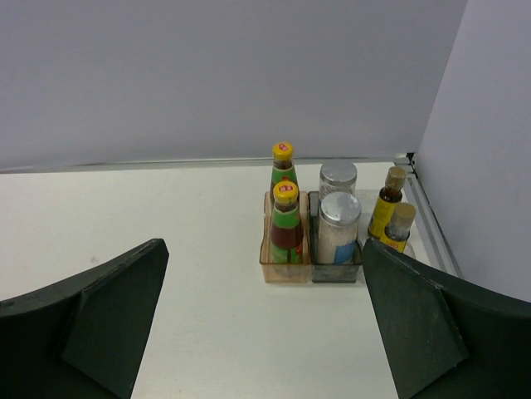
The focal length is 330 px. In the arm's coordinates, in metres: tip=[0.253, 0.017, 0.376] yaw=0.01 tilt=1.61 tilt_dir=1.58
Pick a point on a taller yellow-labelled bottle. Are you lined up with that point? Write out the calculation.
Taller yellow-labelled bottle: pixel (386, 204)
Where the gripper would land if lowered vertically: below the picture
Error right in the picture ≈ 0.174 m
Error up in the picture ≈ 0.271 m
Picture right, in the arm's axes = (cos(yaw), sin(yaw)) = (cos(0.01), sin(0.01)) = (1.000, 0.010)
Picture up, in the arm's axes = (-sin(yaw), cos(yaw)) = (-0.010, 1.000)
Move = error right × picture right + error up × picture up = 0.174 × (1.000, 0.010) + 0.271 × (-0.010, 1.000) = (0.171, 0.273) m
Goal = tip + move = (0.253, 0.017) + (0.171, 0.273) = (0.424, 0.290) m
Length of the move = √(0.171² + 0.273²) = 0.322 m
Lined up (within 0.02 m)? 0.322 ≥ 0.02, so no
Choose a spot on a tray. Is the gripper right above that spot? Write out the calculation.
Tray: pixel (274, 273)
Where the gripper would land if lowered vertically: below the picture
Error right in the picture ≈ -0.012 m
Error up in the picture ≈ 0.188 m
Picture right, in the arm's axes = (cos(yaw), sin(yaw)) = (cos(0.01), sin(0.01)) = (1.000, 0.010)
Picture up, in the arm's axes = (-sin(yaw), cos(yaw)) = (-0.010, 1.000)
Move = error right × picture right + error up × picture up = -0.012 × (1.000, 0.010) + 0.188 × (-0.010, 1.000) = (-0.014, 0.188) m
Goal = tip + move = (0.253, 0.017) + (-0.014, 0.188) = (0.239, 0.205) m
Length of the move = √((-0.014)² + 0.188²) = 0.189 m
Lined up (within 0.02 m)? 0.189 ≥ 0.02, so no
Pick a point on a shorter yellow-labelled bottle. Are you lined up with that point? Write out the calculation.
Shorter yellow-labelled bottle: pixel (400, 229)
Where the gripper would land if lowered vertically: below the picture
Error right in the picture ≈ 0.169 m
Error up in the picture ≈ 0.196 m
Picture right, in the arm's axes = (cos(yaw), sin(yaw)) = (cos(0.01), sin(0.01)) = (1.000, 0.010)
Picture up, in the arm's axes = (-sin(yaw), cos(yaw)) = (-0.010, 1.000)
Move = error right × picture right + error up × picture up = 0.169 × (1.000, 0.010) + 0.196 × (-0.010, 1.000) = (0.167, 0.198) m
Goal = tip + move = (0.253, 0.017) + (0.167, 0.198) = (0.420, 0.215) m
Length of the move = √(0.167² + 0.198²) = 0.259 m
Lined up (within 0.02 m)? 0.259 ≥ 0.02, so no
